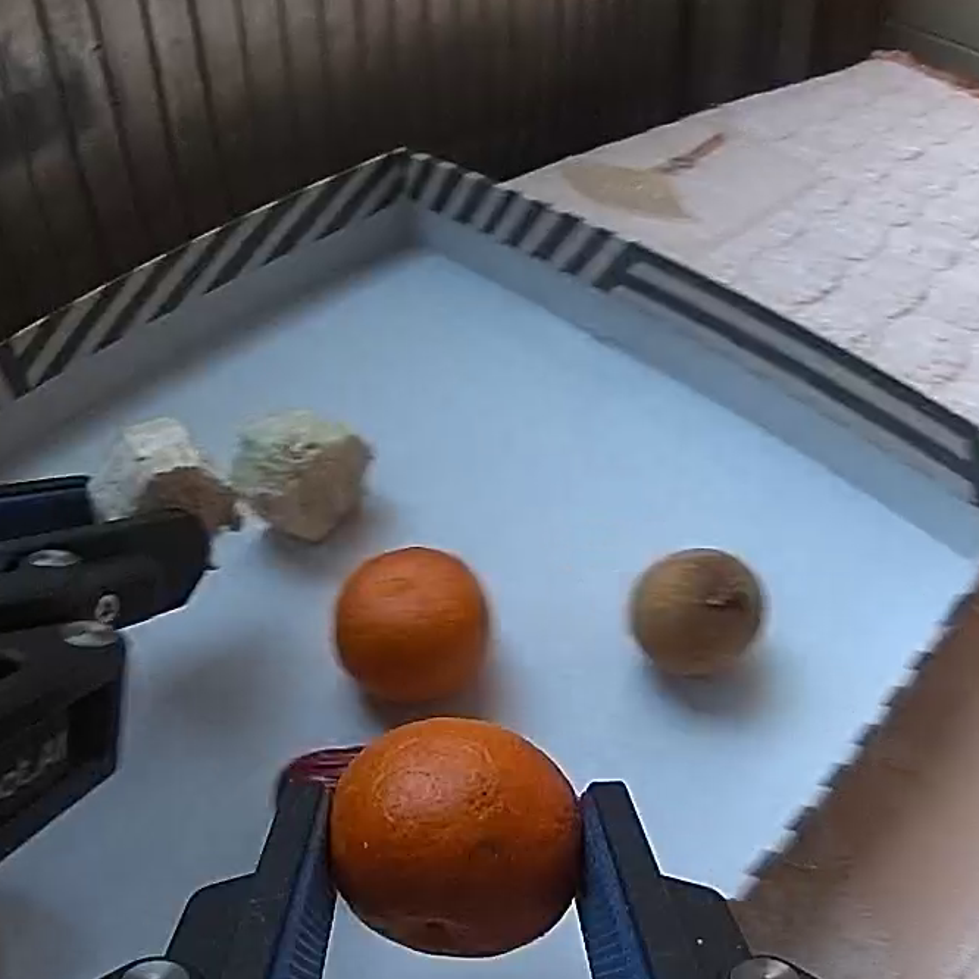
measured depth of the orange seen at x=450, y=813 ... 10.4 cm.
object width the orange seen at x=450, y=813 ... 3.1 cm.
